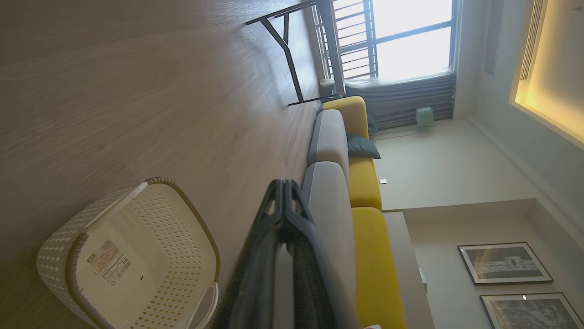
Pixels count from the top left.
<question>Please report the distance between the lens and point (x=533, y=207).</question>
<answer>6.6 feet</answer>
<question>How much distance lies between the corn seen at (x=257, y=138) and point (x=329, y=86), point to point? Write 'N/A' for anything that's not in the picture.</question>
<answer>N/A</answer>
